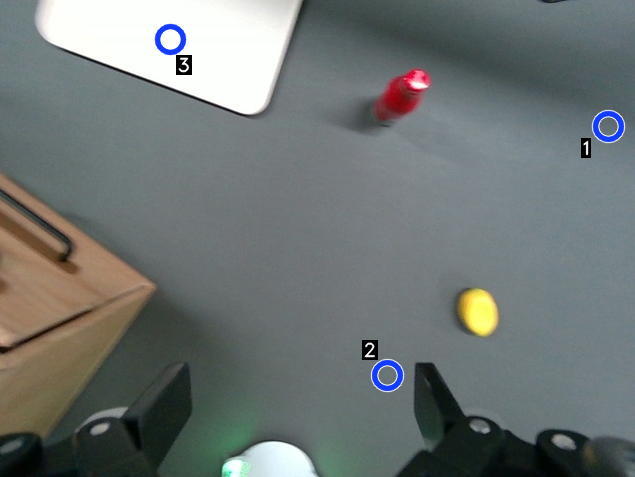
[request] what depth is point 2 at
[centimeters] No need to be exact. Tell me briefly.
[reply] It's 71 centimetres away.
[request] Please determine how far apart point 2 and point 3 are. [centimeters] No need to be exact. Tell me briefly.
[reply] Roughly 69 centimetres.
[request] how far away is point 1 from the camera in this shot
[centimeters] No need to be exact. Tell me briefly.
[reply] I'd estimate 66 centimetres.
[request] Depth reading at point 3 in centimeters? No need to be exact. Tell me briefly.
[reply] 62 centimetres.
